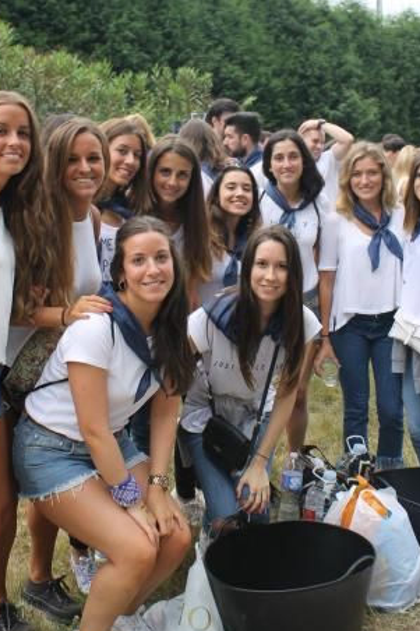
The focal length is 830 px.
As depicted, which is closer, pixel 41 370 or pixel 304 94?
pixel 41 370

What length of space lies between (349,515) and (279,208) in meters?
1.76

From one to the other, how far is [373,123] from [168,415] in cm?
1614

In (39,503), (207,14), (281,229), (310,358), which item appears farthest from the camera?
(207,14)

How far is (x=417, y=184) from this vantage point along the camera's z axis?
13.3 feet

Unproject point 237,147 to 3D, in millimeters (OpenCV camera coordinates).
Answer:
(202, -1219, 5992)

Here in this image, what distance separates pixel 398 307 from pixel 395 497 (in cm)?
116

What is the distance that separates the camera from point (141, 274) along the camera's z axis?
2864 mm

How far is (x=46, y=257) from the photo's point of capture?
274 centimetres

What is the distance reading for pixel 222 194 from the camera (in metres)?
4.01

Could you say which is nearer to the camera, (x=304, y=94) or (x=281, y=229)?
(x=281, y=229)

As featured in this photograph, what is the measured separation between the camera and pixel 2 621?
3125 mm

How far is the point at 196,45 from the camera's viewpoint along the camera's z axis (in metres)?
14.7

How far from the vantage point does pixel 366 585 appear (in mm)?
2962

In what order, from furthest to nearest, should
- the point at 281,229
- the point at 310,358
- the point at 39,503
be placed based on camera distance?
1. the point at 310,358
2. the point at 281,229
3. the point at 39,503

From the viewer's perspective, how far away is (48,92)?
7722 mm

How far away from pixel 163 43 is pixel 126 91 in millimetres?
4667

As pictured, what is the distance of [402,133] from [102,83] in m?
12.3

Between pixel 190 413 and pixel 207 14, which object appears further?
pixel 207 14

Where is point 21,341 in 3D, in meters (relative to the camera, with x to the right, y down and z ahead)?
(-0.66, 0.09, 2.94)

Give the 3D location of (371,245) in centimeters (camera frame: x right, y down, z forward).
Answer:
(84, -37, 429)

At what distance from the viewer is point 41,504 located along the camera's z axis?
9.37ft

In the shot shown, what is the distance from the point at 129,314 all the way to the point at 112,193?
100 centimetres
